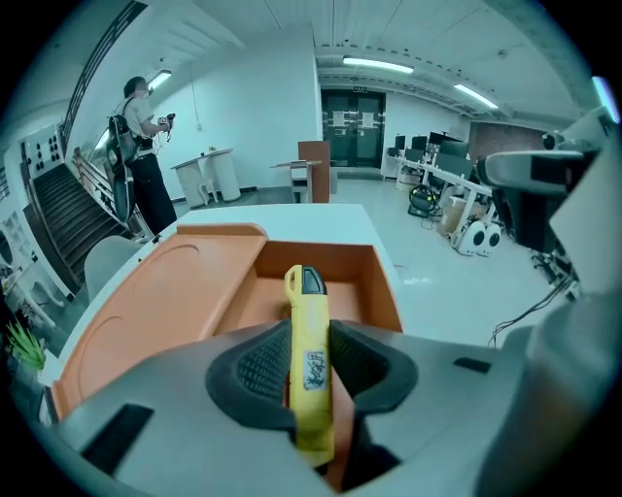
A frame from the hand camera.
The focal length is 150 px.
Which is nearest the camera out of the point at (308, 302) and the point at (328, 163)? the point at (308, 302)
In this picture, how far from the camera is the yellow utility knife at (305, 319)? [centimeters] approx. 10 centimetres
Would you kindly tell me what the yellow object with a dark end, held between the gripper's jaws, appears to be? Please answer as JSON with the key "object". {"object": "utility knife"}
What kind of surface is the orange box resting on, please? The orange box is resting on a white table.
Is the point at (417, 232) nearer to the camera than the point at (353, 238), or the other way round? the point at (353, 238)
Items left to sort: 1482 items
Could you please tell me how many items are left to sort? 1482 items
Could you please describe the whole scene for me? A gripper holds a yellow tool with a dark end over an open orange box on a white table, with the box's lid lying beside it. Behind the table is a bright room with white walls, ceiling lights, a dark door and desks with monitors on the right. On the left, a person wearing a backpack stands near a staircase.
Need to know the nearer one: the point at (183, 257) or the point at (302, 130). the point at (183, 257)
